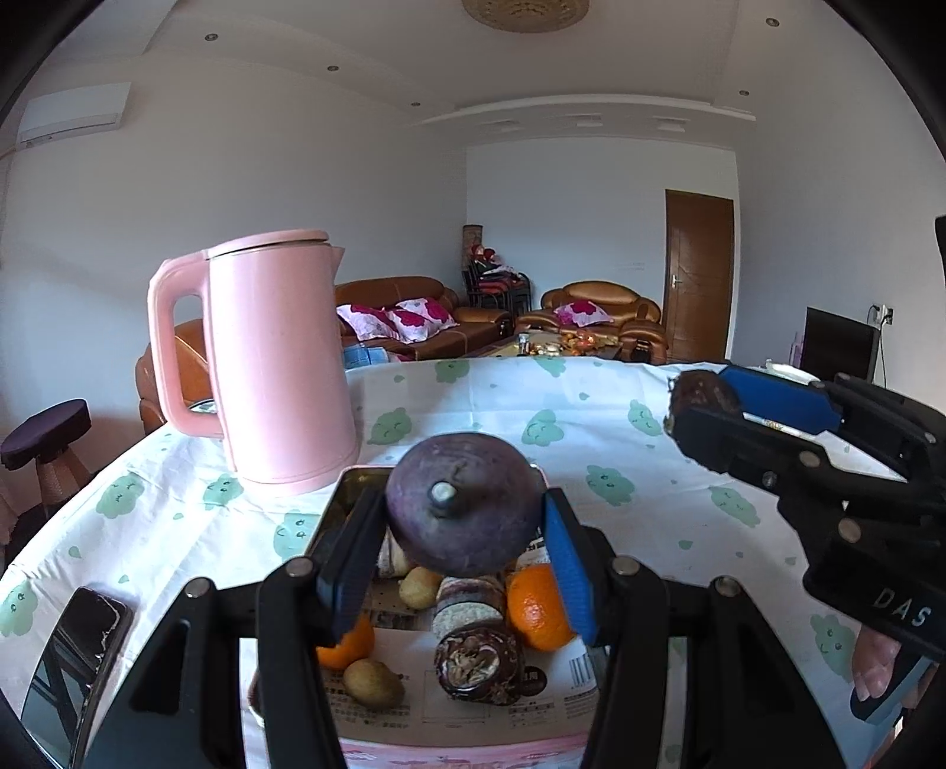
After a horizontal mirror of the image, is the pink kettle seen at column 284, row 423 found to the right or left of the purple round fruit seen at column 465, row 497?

right

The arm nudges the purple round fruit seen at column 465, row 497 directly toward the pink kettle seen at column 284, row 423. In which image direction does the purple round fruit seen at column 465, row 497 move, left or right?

left

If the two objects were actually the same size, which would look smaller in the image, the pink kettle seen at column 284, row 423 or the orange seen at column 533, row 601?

the pink kettle

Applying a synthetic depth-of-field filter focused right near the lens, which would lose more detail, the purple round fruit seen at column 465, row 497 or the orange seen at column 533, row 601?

the orange

